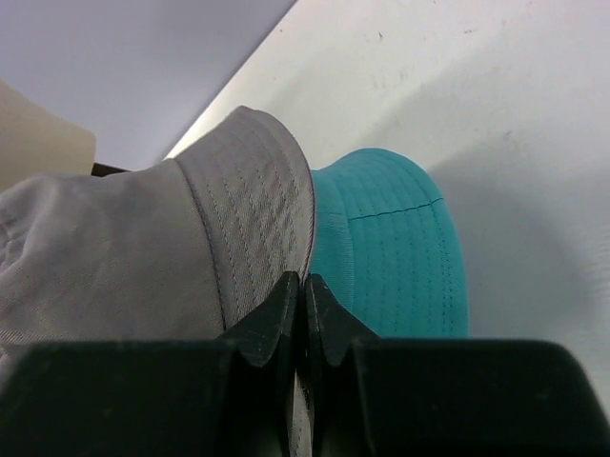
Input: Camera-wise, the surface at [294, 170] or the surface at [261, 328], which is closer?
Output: The surface at [261, 328].
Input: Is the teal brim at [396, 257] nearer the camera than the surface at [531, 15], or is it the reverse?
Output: The teal brim at [396, 257].
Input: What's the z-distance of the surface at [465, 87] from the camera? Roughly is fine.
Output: Roughly 304 mm.
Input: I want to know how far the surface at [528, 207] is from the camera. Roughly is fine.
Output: Roughly 252 mm.
